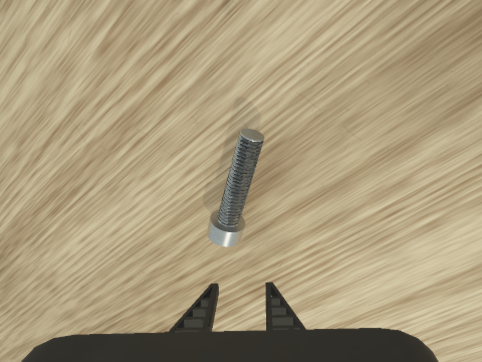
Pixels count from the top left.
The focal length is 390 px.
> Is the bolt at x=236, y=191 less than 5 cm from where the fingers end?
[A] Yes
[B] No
B
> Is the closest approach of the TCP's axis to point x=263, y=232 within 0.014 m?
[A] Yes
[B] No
B
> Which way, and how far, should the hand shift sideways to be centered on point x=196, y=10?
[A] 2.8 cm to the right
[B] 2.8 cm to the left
B
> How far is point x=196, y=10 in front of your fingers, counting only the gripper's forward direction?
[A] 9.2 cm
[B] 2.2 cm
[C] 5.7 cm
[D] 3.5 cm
A
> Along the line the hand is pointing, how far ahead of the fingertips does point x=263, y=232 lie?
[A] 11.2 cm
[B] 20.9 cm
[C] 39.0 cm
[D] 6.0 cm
A
